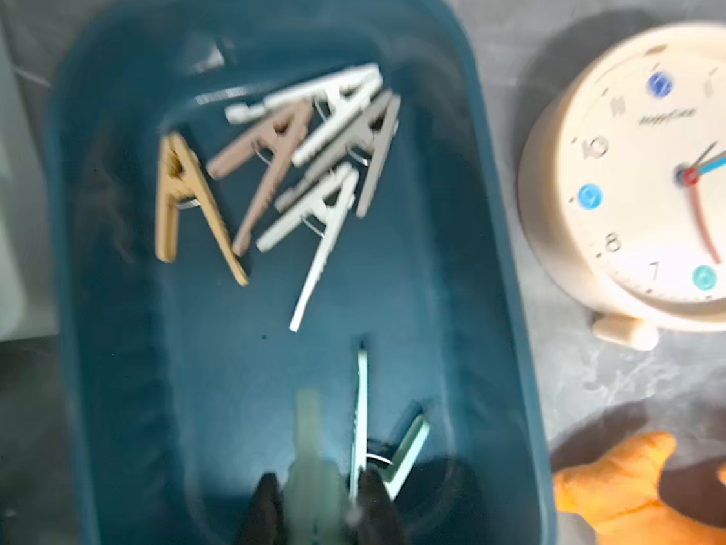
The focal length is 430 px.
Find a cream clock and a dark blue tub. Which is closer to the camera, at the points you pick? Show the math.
Cream clock: at (686, 176), depth ~ 18.6 cm
Dark blue tub: at (187, 362), depth ~ 21.7 cm
Compare the depths: 18.6 < 21.7
Closer: cream clock
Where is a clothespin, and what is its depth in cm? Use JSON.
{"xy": [182, 182], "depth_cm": 21.2}
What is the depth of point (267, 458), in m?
0.21
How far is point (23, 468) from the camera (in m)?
0.22
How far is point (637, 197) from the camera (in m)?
0.19
